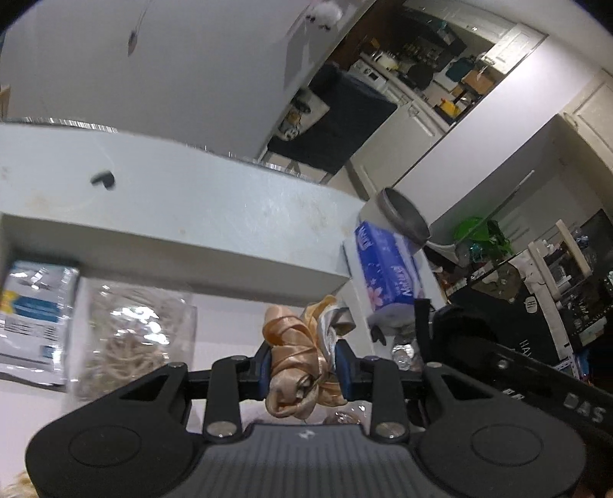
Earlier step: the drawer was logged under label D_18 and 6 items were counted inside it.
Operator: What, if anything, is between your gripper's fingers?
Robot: A peach satin scrunchie
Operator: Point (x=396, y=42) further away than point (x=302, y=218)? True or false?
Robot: true
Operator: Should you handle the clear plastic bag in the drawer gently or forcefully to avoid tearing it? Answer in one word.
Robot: Gently
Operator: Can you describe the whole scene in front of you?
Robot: You are looking down into an open white drawer holding small packets and other bits, with your black gripper at a bunched peach satin scrunchie. A pale surface runs above the drawer. A cluttered kitchen area with white cupboards is visible in the background.
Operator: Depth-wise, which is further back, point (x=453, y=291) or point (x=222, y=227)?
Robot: point (x=453, y=291)
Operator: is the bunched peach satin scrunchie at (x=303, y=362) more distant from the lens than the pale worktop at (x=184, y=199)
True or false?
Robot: false
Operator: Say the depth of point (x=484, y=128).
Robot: 4.1 feet
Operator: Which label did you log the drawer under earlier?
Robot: The drawer was logged under label D_18.
